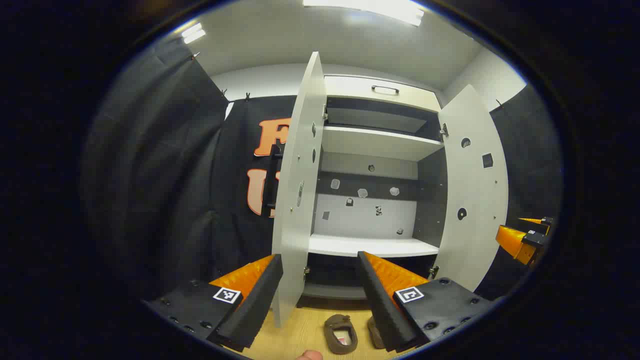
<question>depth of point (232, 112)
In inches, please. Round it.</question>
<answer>Around 41 inches.</answer>
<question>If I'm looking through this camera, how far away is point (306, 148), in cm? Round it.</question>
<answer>Around 34 centimeters.</answer>
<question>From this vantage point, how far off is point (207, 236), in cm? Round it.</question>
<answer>Around 79 centimeters.</answer>
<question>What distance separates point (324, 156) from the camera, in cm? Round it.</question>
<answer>Around 82 centimeters.</answer>
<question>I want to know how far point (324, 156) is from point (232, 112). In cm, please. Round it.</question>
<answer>Around 89 centimeters.</answer>
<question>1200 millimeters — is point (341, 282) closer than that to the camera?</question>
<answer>Yes.</answer>
